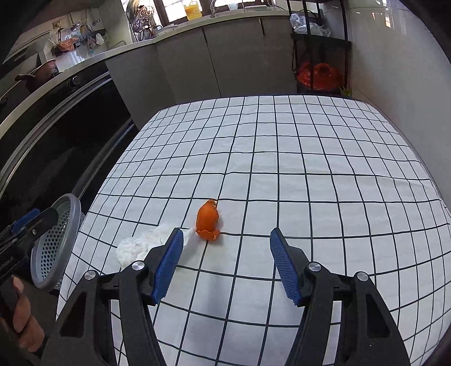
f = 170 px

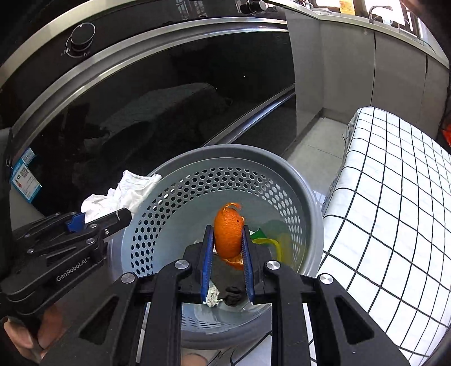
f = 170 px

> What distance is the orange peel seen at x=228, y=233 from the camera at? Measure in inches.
4.3 in or so.
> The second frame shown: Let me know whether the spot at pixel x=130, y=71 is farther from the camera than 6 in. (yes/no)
yes
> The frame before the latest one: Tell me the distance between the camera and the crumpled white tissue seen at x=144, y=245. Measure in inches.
Roughly 7.1 in.
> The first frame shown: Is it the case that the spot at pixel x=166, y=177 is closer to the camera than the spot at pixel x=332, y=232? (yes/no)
no
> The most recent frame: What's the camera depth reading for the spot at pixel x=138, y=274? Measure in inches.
Somewhere near 8.0 in.
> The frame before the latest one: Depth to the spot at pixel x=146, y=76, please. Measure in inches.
That's 31.3 in.
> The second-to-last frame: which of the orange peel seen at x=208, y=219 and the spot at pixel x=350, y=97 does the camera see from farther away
The spot at pixel x=350, y=97 is deeper.
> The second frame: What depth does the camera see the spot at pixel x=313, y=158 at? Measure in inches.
About 32.2 in.
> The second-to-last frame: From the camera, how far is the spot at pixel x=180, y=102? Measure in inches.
It's about 45.6 in away.
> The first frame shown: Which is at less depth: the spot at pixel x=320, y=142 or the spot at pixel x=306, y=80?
The spot at pixel x=320, y=142, by the look of it.
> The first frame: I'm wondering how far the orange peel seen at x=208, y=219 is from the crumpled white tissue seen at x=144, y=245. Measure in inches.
Best guess: 3.3 in.
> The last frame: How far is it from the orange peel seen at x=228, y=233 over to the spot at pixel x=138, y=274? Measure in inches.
Estimated: 7.1 in.
